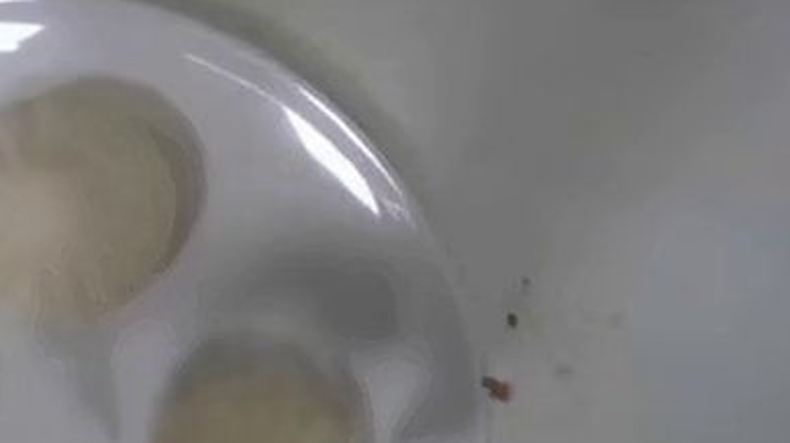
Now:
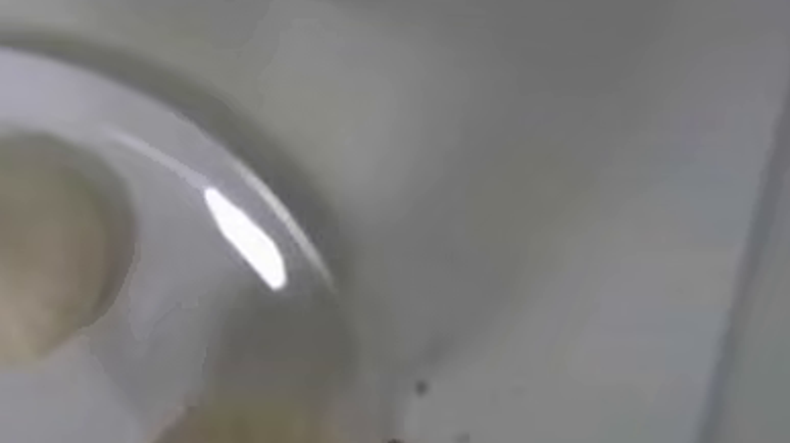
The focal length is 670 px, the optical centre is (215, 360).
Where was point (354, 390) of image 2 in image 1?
[443, 327]
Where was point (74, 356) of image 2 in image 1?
[152, 305]
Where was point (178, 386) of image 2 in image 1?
[260, 331]
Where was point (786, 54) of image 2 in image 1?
out of view
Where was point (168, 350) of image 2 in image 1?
[248, 293]
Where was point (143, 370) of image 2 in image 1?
[224, 316]
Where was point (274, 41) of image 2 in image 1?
out of view
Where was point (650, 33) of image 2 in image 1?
out of view
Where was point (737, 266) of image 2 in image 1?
out of view
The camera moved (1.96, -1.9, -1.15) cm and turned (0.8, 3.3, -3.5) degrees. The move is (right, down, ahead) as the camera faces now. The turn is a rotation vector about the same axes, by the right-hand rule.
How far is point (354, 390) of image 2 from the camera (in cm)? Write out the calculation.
Match in image 1: (443, 327)
Lens distortion: small
Corrected for the turn = (443, 327) rotated by (-0.8, -3.3, 3.5) degrees = (402, 349)
Parallax in x = 402 − 354 = 48 px
Pixels from centre = 402 − 215 = 187 px
Depth = (focal length × move right − pixels from centre × move ahead) / parallax = (670 × 1.96 − 187 × (-1.15)) / 48 = (1313.2 − (-215.05)) / 48 = 1528.25 / 48 = 31.8 cm
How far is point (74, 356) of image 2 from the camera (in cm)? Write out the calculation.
Match in image 1: (152, 305)
Lens distortion: small
Corrected for the turn = (152, 305) rotated by (-0.8, -3.3, 3.5) degrees = (116, 309)
Parallax in y = 309 − 356 = -47 px
Pixels from centre = 309 − 360 = -51 px
Depth = (focal length × move down − pixels from centre × move ahead) / parallax = (670 × (-1.9) − (-51) × (-1.15)) / (-47) = (-1273 − 58.65) / (-47) = -1331.65 / (-47) = 28.3 cm
